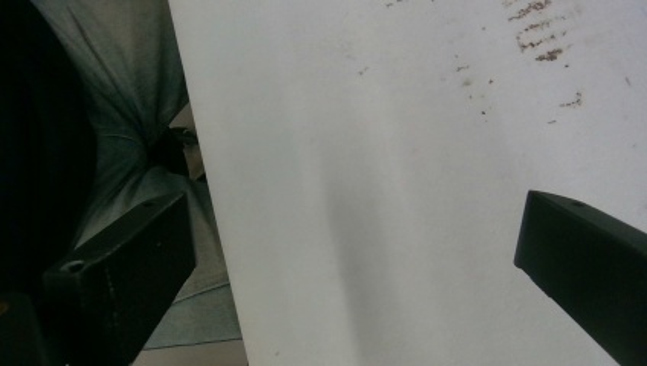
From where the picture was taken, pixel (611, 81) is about twenty centimetres away.
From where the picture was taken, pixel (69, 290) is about six centimetres away.
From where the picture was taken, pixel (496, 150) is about twenty-one centimetres away.
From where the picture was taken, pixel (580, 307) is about eight centimetres away.
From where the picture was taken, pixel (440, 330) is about twenty centimetres away.
